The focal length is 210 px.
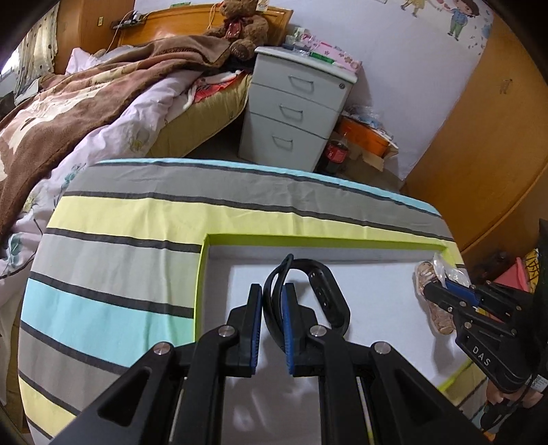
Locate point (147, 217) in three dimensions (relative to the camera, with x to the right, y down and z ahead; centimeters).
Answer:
(-11.0, -1.7, 16.5)

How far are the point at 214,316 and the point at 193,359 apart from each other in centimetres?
7.4

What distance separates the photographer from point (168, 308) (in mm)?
130

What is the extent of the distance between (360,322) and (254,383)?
98 millimetres

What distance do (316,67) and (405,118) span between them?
0.73 m

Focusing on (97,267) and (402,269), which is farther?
(402,269)

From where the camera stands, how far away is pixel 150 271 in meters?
0.14

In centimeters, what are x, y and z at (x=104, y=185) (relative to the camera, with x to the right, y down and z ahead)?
(-18.2, -5.5, 17.2)

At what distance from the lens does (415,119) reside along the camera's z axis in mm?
896

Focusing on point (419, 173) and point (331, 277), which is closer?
point (331, 277)

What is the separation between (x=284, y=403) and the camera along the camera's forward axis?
0.11 meters

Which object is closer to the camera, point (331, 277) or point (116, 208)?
point (331, 277)

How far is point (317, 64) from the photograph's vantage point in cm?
57.2

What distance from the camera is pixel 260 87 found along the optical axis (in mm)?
700

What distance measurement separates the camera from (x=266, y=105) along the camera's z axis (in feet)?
2.50

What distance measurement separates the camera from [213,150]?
97.2 centimetres

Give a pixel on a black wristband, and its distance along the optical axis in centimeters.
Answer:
[322, 291], 13.7 centimeters

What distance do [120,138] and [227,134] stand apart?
747 mm

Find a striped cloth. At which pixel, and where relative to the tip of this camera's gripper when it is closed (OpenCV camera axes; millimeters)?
[113, 246], offset (-133, -25, 11)

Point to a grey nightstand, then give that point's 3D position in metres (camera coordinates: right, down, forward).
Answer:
(295, 110), at (0.098, -0.511, 0.744)
